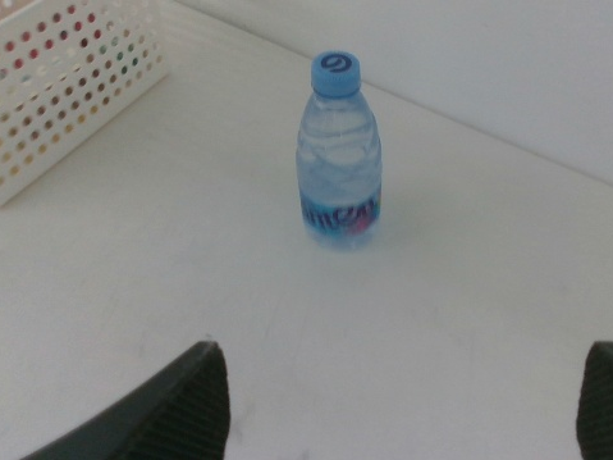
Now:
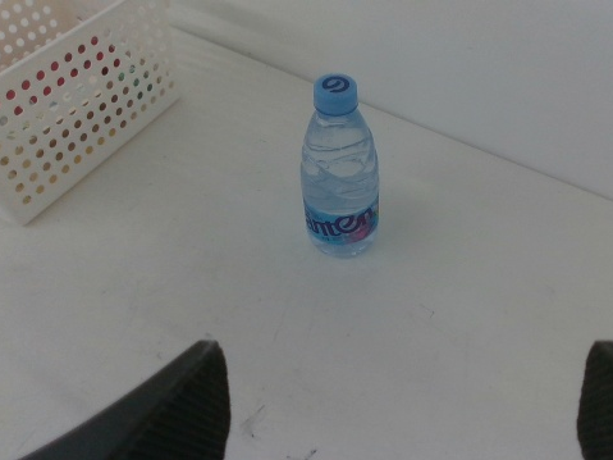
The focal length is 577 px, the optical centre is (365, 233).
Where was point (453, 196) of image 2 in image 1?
[460, 185]
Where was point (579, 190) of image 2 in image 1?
[595, 181]
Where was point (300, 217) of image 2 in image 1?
[295, 205]
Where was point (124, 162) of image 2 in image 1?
[107, 141]
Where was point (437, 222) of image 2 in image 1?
[442, 213]
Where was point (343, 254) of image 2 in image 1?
[341, 247]
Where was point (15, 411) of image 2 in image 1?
out of view
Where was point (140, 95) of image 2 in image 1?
[124, 70]
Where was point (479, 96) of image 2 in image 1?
[491, 77]
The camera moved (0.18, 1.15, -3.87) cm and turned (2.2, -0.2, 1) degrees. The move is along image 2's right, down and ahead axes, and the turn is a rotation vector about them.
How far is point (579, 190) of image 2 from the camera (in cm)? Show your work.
Same point in image 1: (595, 181)
Lens distortion: small
With the camera's turn undone = (595, 181) rotated by (-2.2, 0.2, -1) degrees = (596, 199)
Parallax in x = 596 - 579 = 17 px
Pixels from centre = 596 - 365 = 231 px
Depth = (focal length * move right - pixels from centre * move ahead) / parallax = (577 * 0.18 - 231 * (-3.87)) / 17 = (103.86 - (-893.97)) / 17 = 997.83 / 17 = 58.7 cm
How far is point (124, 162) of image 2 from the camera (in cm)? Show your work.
Same point in image 1: (107, 141)
Lens distortion: small
With the camera's turn undone = (107, 141) rotated by (-2.2, 0.2, -1) degrees = (109, 168)
Parallax in x = 109 - 124 = -15 px
Pixels from centre = 109 - 365 = -256 px
Depth = (focal length * move right - pixels from centre * move ahead) / parallax = (577 * 0.18 - (-256) * (-3.87)) / (-15) = (103.86 - 990.72) / (-15) = -886.86 / (-15) = 59.1 cm
